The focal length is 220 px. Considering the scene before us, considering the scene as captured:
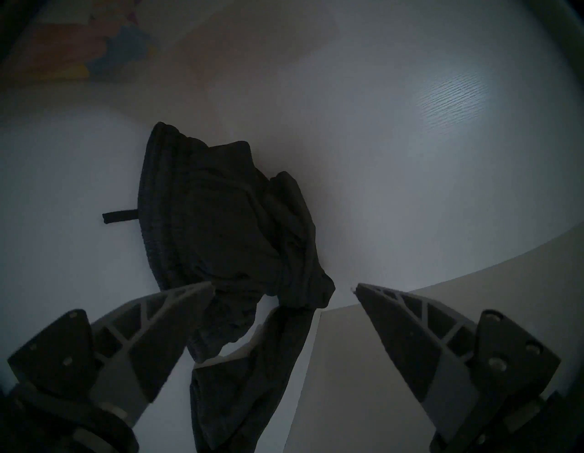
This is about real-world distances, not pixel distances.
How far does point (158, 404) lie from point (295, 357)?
0.604 ft

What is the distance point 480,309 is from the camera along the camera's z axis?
0.983 ft

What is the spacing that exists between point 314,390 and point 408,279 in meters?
0.267

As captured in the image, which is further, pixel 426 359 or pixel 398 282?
pixel 398 282

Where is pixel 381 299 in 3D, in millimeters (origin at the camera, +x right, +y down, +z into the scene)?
(39, 32, 90)

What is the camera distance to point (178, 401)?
0.550 feet

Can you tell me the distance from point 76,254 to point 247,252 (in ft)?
0.497

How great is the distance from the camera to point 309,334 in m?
0.422

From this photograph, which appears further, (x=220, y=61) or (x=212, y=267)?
(x=220, y=61)

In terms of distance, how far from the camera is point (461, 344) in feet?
0.198

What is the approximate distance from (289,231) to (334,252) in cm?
17.1

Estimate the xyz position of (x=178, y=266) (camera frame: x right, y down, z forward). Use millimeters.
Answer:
(-108, 42, 212)

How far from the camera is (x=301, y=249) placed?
32.3 centimetres

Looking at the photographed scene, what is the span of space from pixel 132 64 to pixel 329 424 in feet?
1.727

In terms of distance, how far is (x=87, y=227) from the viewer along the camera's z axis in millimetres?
157

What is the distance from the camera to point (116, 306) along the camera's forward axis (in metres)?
0.157

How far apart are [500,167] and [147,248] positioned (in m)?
0.508

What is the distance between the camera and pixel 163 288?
0.655ft

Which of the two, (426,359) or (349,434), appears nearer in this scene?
(426,359)

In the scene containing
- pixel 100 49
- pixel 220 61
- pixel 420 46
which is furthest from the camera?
pixel 220 61

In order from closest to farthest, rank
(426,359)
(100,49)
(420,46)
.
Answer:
(426,359) < (100,49) < (420,46)

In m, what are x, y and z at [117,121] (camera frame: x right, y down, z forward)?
(-0.192, -0.114, 0.217)

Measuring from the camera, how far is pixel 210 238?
211mm
